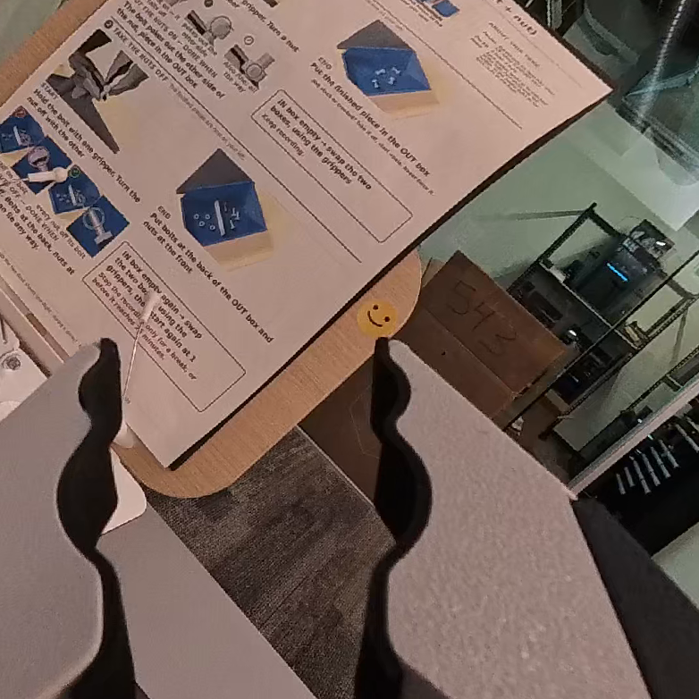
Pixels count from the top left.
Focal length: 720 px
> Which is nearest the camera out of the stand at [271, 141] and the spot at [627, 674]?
The spot at [627, 674]
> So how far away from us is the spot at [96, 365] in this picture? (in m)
0.12 m
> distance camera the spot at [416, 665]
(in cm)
7 cm
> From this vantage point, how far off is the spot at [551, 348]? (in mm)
2705 mm
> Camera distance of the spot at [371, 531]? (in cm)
273 cm
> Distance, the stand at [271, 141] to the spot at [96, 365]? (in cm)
40 cm
